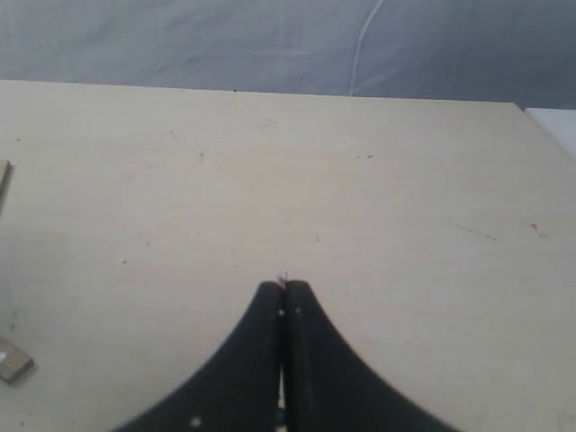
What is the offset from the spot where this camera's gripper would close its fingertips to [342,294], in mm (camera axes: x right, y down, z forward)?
(44, 45, 231)

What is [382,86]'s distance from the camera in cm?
78.3

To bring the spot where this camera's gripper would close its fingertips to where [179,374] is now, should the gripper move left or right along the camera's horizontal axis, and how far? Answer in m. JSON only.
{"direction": "left", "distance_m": 0.069}

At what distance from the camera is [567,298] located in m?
0.36

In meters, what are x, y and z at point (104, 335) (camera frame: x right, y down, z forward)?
(-0.126, 0.095, 0.310)

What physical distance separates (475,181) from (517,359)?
226mm

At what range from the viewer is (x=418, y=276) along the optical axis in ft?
1.22

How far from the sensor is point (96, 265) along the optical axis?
0.36 m

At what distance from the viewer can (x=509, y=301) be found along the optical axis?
1.162 ft

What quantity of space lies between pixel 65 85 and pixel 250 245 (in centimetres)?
42.5

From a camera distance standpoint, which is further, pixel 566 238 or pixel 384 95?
pixel 384 95

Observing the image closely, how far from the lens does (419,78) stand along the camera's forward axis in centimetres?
77.4

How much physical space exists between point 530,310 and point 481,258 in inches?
2.28

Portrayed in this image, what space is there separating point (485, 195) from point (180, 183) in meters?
0.32

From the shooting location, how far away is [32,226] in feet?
1.29

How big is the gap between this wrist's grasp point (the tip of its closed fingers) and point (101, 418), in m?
0.21

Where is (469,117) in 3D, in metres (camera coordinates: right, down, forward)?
(0.255, -0.112, 0.623)

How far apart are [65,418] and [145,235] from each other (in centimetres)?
16.2

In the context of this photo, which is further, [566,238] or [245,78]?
[245,78]

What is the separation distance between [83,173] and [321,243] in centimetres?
26.0

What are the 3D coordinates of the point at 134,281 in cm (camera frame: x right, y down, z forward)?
(-12.0, 6.6, 35.0)

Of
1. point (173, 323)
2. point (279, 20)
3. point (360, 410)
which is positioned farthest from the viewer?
point (279, 20)

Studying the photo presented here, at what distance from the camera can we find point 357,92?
78.9 centimetres

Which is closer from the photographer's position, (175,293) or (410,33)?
(175,293)

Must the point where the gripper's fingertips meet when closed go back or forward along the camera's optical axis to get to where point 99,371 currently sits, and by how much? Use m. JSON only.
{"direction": "forward", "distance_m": 0.168}

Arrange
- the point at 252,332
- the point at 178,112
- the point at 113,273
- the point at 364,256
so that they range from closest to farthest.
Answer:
the point at 252,332 → the point at 113,273 → the point at 364,256 → the point at 178,112

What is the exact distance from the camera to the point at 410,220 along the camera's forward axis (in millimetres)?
431
